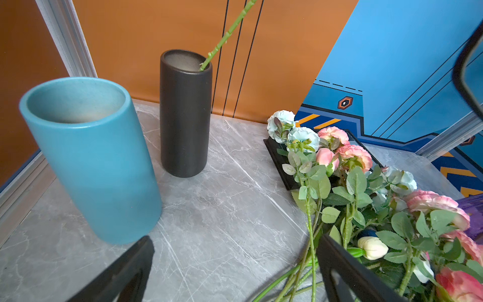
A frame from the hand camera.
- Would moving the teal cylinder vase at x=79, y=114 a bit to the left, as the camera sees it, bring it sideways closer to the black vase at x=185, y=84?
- No.
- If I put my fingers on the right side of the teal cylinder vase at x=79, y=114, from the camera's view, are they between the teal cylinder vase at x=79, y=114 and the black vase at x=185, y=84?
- Yes.
